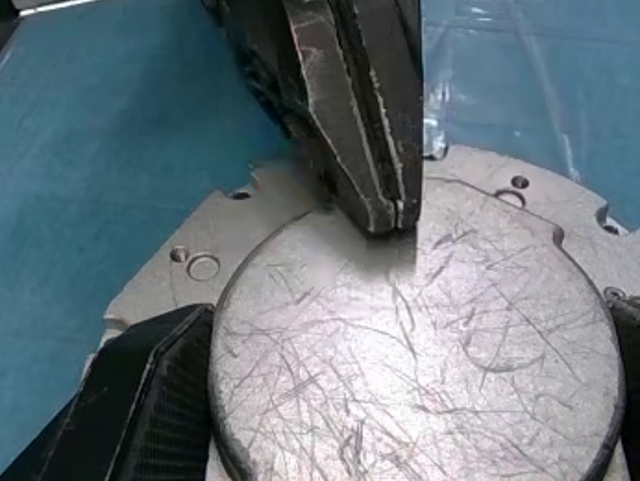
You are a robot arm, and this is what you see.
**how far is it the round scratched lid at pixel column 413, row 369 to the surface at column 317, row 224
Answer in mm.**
approx 26 millimetres

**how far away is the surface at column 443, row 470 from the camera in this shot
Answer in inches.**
It's roughly 3.1 inches from the lens.

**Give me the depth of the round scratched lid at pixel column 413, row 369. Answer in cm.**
8.9 centimetres.

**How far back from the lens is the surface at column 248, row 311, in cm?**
Roughly 9.5 centimetres from the viewpoint.

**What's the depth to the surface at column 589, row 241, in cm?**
Roughly 10.9 centimetres from the viewpoint.

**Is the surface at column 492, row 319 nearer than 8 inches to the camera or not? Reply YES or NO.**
YES

